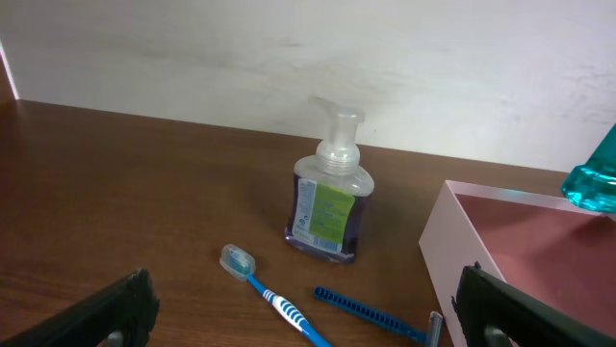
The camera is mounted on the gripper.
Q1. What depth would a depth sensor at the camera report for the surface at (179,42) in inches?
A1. 21.5 inches

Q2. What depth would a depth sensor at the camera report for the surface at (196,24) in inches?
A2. 20.9 inches

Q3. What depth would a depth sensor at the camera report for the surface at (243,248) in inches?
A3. 13.4 inches

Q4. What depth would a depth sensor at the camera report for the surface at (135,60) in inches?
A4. 22.2 inches

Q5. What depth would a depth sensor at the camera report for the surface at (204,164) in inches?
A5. 19.1 inches

